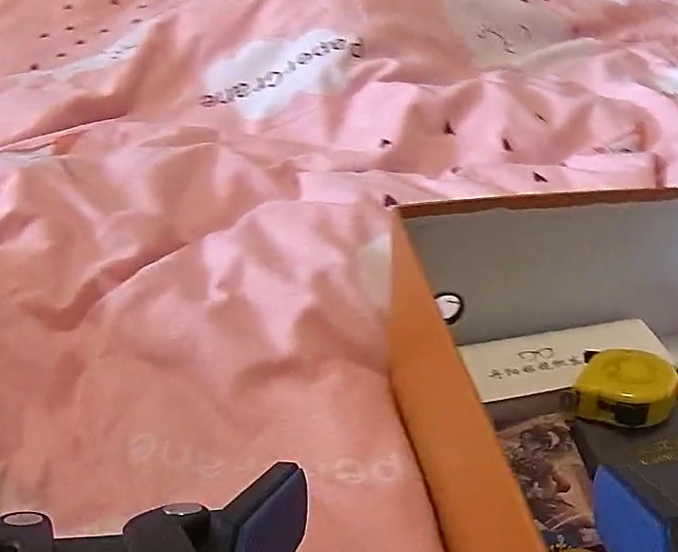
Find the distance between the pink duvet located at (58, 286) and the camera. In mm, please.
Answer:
around 436 mm
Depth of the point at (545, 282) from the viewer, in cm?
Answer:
around 41.7 cm
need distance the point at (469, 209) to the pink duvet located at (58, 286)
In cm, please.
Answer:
around 25.5 cm
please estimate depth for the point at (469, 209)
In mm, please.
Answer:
around 382 mm
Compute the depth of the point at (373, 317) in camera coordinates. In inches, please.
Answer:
around 17.3 in
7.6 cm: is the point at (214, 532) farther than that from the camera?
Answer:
yes
